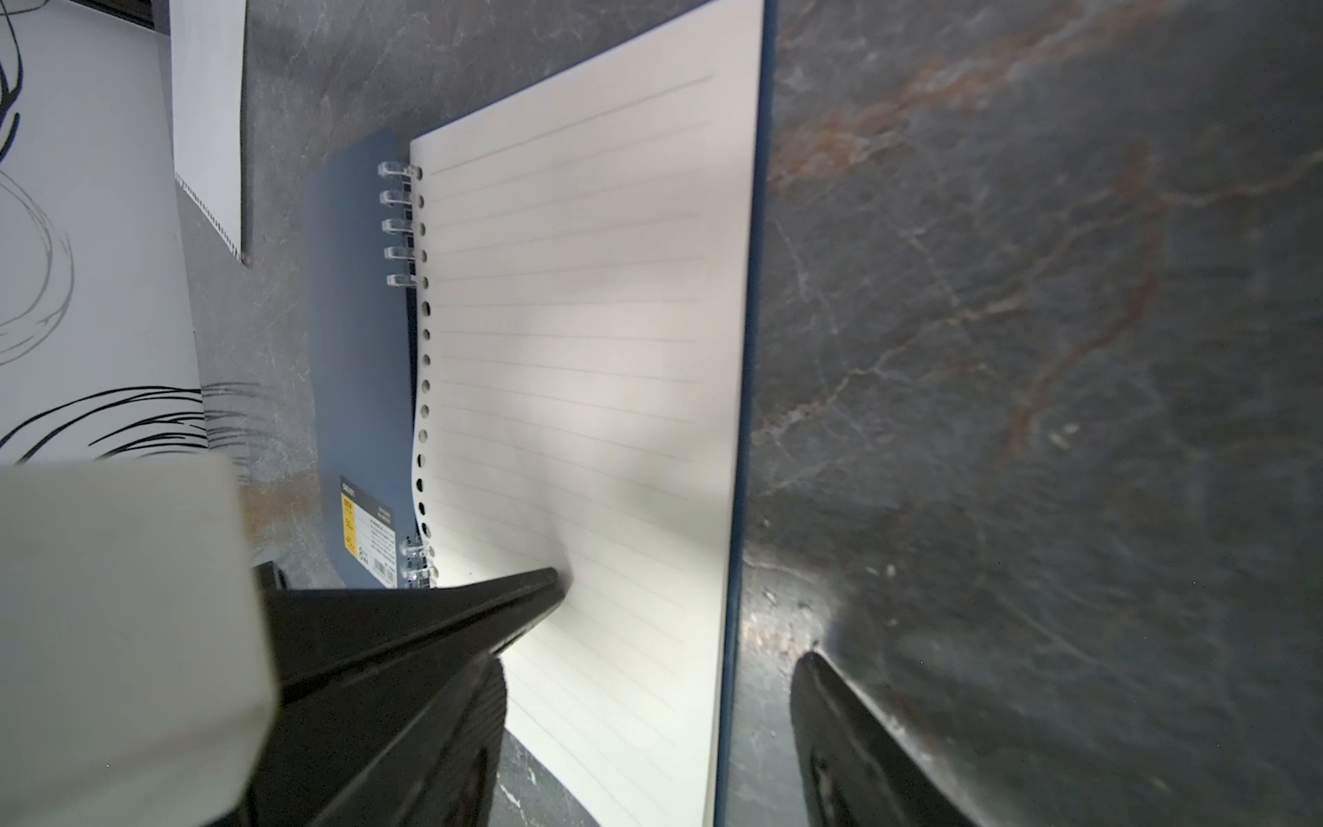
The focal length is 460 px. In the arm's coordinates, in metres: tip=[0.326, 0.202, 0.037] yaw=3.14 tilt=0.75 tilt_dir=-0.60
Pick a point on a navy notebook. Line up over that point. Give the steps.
Navy notebook: pixel (358, 322)
Where the gripper would land: (719, 619)
Error right in the picture ≈ -0.207 m
Error up in the picture ≈ 0.083 m
Picture right, in the arm's axes = (cos(yaw), sin(yaw)) = (cos(3.14), sin(3.14)) = (-1.000, 0.002)
Picture up, in the arm's axes = (-sin(yaw), cos(yaw)) = (-0.002, -1.000)
Move = error right × picture right + error up × picture up = -0.207 × (-1.000, 0.002) + 0.083 × (-0.002, -1.000) = (0.207, -0.083) m
New position = tip + move = (0.326, 0.202) + (0.207, -0.083) = (0.533, 0.119) m
Length of the move = √(0.207² + (-0.083)²) = 0.223 m
Already lined up (within 0.02 m)? 0.223 ≥ 0.02, so no
